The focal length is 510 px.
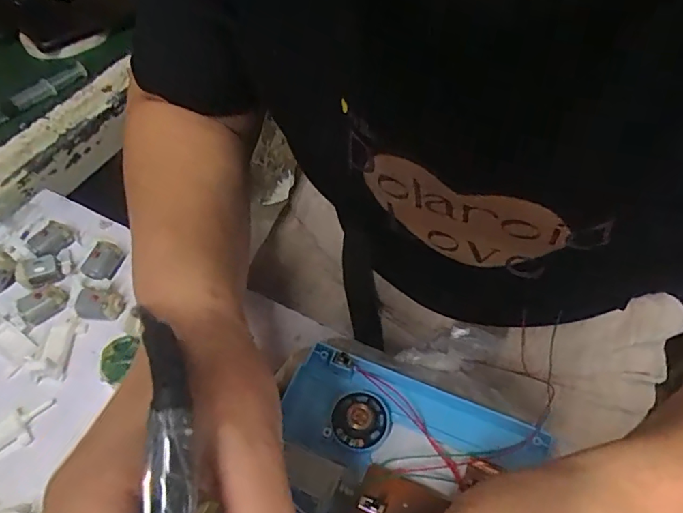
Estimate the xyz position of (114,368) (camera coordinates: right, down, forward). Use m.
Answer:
(-0.139, 0.069, 0.316)

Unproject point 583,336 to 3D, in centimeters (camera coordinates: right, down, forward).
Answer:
(18.5, 6.1, 39.3)

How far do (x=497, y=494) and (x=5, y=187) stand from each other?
1.401ft

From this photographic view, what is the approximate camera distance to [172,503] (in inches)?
5.62

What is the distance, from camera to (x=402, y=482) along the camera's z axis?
0.249m

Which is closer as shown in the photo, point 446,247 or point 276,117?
point 446,247

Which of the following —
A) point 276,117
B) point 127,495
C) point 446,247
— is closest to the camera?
point 127,495

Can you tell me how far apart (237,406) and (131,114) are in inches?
9.55

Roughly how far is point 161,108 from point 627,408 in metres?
0.418

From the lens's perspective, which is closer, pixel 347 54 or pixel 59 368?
pixel 59 368

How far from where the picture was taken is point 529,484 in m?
0.183

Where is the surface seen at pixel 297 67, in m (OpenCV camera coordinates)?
(-0.031, -0.132, 0.361)

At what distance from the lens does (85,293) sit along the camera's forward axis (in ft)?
1.157

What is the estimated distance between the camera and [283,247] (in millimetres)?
479

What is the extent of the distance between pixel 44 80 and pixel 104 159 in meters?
0.104

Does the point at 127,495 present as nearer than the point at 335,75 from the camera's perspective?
Yes

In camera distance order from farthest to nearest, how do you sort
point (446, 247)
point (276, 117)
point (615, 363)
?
point (615, 363) > point (276, 117) > point (446, 247)

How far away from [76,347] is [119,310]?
0.116 feet

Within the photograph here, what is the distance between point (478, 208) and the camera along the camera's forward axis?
9.45 inches

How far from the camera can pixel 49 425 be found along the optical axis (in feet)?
1.030

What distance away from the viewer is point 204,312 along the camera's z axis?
20.1cm

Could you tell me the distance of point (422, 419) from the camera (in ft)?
0.894

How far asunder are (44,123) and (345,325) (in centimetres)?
32.4
